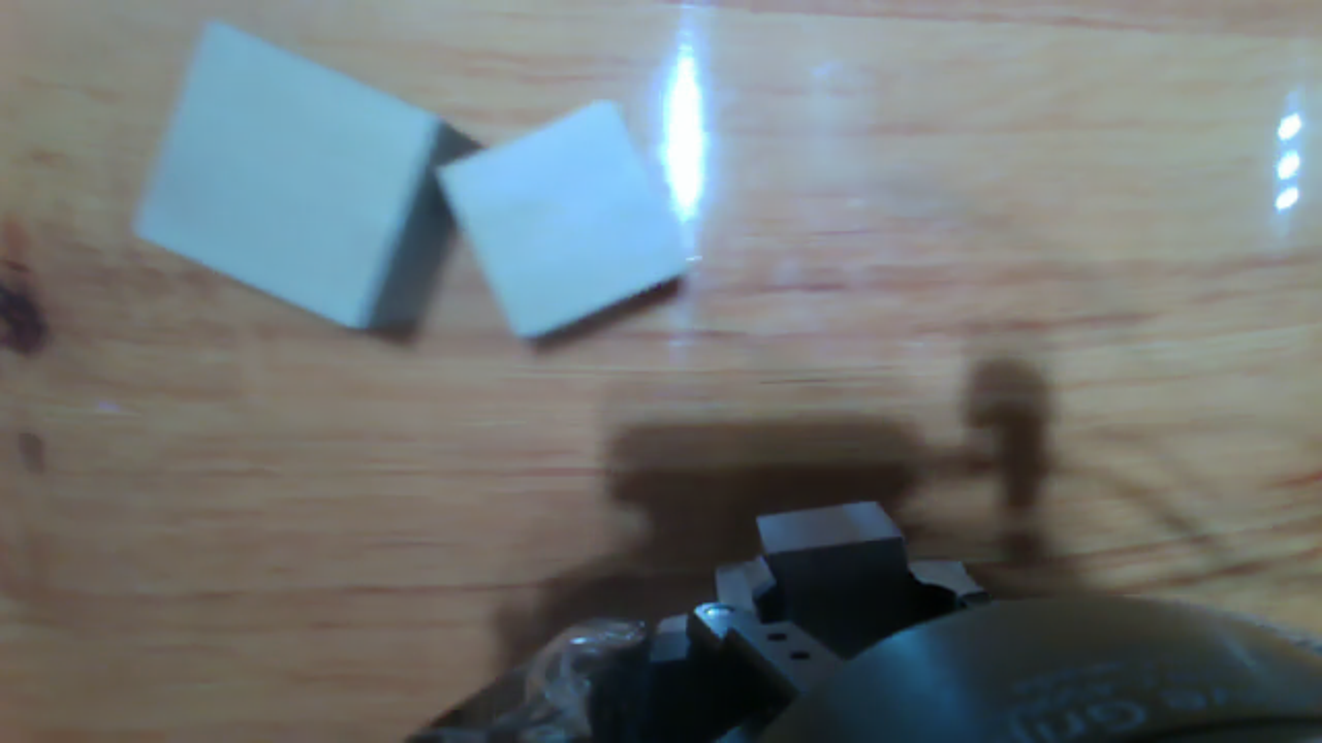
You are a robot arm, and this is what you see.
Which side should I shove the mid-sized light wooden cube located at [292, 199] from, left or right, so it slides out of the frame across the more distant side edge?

left

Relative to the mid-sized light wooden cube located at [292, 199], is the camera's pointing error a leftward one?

no

